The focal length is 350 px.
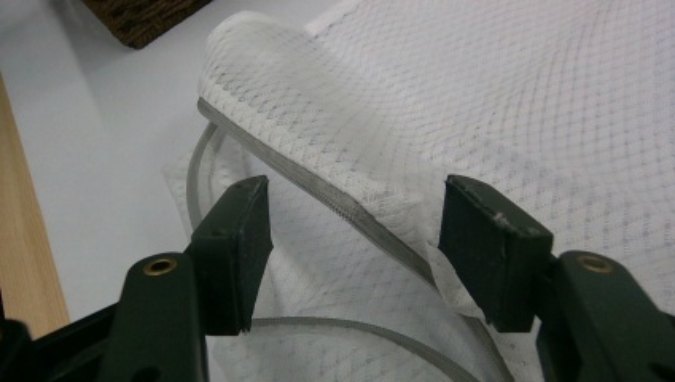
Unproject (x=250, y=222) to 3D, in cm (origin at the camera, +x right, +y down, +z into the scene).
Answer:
(-2.0, 0.7, 8.1)

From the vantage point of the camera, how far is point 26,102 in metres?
0.287

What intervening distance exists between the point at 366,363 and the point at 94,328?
0.351 feet

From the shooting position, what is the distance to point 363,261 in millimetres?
161

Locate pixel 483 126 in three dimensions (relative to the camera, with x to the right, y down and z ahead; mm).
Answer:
(76, -33, 178)

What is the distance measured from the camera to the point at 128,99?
0.844 ft

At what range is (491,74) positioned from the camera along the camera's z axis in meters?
0.194

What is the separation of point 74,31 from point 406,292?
376 millimetres

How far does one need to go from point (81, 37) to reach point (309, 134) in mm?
312

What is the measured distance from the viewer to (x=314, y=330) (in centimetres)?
15.3

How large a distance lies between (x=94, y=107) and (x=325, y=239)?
22.0 centimetres

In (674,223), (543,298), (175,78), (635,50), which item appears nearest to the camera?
(543,298)

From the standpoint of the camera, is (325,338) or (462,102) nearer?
(325,338)

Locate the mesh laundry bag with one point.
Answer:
(444, 112)

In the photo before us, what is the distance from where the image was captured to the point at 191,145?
221 mm

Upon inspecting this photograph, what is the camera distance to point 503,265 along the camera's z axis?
2.91 inches

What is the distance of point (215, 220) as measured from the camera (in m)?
0.077

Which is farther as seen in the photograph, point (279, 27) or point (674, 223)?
point (279, 27)
